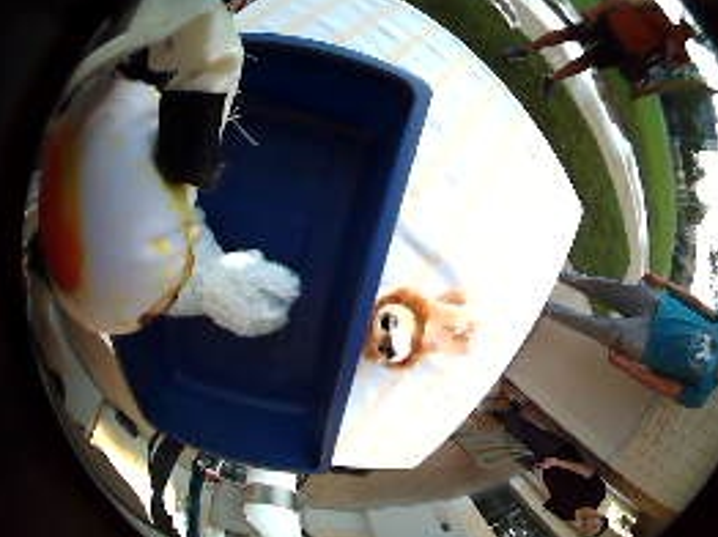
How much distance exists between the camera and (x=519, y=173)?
9.00 inches

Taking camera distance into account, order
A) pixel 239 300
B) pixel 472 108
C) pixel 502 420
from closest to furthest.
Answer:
pixel 239 300
pixel 472 108
pixel 502 420

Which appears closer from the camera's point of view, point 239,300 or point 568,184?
point 239,300

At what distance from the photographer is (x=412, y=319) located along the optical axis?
0.20 meters

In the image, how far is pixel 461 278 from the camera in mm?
254

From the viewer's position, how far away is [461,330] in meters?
0.20

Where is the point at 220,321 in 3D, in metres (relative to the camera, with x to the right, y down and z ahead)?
(-0.112, 0.044, 0.150)

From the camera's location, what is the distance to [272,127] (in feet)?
0.57

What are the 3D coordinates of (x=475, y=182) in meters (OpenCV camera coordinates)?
(0.148, -0.111, 0.223)

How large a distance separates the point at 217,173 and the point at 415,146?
194 mm

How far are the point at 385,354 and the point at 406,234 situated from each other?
0.13 m

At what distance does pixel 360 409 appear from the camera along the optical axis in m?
0.28

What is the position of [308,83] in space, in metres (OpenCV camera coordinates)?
(-0.049, -0.148, 0.129)

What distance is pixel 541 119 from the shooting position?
843 millimetres

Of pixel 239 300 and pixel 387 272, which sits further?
pixel 387 272

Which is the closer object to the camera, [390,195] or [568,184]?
[390,195]

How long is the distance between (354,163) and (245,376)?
28.9cm

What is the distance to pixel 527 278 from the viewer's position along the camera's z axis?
27.8cm

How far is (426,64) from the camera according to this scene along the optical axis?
17.4 centimetres

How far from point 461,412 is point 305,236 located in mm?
427

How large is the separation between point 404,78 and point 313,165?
11.9cm

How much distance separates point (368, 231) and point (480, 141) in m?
0.22

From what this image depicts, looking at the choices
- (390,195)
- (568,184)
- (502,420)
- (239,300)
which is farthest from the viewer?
(502,420)
